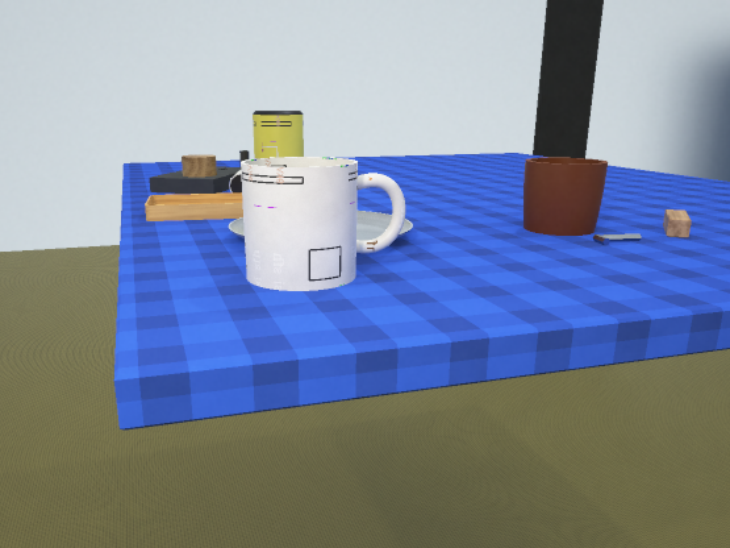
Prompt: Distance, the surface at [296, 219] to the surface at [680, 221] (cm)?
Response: About 40cm

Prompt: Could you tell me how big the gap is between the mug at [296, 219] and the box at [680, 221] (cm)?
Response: About 30cm

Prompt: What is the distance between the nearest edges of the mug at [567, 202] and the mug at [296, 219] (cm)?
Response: About 20cm

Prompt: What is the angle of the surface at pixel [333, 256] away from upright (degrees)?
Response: About 1°

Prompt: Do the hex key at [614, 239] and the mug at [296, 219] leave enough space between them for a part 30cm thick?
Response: No

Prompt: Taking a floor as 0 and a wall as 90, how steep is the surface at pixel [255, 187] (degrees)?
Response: About 90°

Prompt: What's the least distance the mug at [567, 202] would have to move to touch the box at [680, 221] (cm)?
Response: About 6cm

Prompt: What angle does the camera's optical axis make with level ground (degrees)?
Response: About 15°

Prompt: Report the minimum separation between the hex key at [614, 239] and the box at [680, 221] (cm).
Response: About 4cm

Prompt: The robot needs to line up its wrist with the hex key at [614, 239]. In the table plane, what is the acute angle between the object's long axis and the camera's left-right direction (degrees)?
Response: About 11°

